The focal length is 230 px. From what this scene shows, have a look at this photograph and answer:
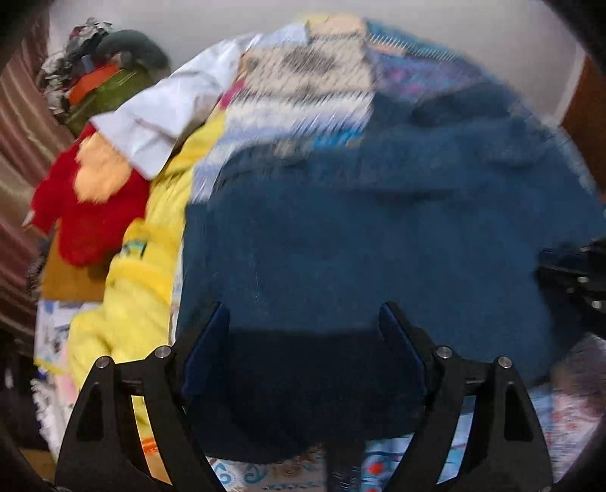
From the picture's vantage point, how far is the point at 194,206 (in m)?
0.177

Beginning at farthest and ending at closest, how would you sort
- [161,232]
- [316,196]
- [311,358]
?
[161,232] → [316,196] → [311,358]

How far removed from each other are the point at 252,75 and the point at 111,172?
0.283 m

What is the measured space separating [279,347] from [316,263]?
2.04 inches

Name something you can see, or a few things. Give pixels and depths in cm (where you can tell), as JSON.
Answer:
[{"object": "large dark blue garment", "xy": [360, 235], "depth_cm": 14.2}, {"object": "white cloth", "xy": [167, 113], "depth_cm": 29.3}, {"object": "red plush toy", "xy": [83, 211]}, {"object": "yellow garment", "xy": [147, 265], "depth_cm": 16.1}, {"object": "checked cloth", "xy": [303, 75], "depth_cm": 31.4}]

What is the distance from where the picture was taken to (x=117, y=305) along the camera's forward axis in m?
0.137

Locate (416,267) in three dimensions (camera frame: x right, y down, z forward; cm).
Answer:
(6.8, 1.5, 12.8)

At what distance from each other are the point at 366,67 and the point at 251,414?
0.488 metres

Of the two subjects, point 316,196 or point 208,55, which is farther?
point 208,55

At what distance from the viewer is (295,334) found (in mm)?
117

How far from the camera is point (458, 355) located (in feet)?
0.211

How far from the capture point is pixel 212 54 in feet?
1.309

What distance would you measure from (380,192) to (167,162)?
0.949 ft

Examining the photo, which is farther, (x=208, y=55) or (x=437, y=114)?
(x=208, y=55)

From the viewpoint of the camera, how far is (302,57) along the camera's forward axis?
329 mm

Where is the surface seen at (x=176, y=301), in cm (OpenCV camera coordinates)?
(-8.7, 4.0, 14.0)

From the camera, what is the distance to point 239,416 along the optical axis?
93 mm

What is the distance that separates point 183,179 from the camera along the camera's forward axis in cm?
22.4
